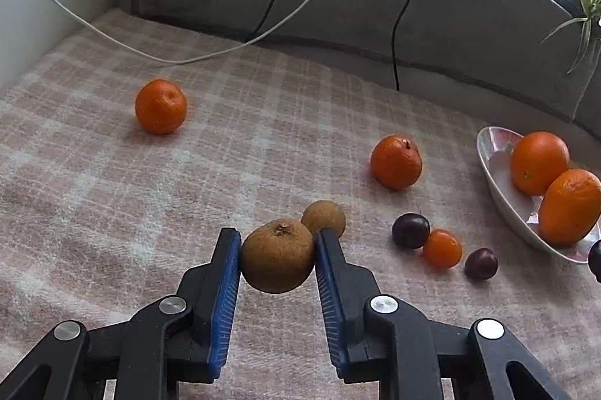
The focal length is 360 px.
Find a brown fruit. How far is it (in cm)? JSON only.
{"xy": [277, 253], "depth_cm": 10.6}
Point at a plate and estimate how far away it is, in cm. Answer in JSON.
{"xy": [497, 142], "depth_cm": 32.2}
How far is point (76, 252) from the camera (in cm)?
15.2
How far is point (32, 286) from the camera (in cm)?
12.8
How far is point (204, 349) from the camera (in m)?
0.068
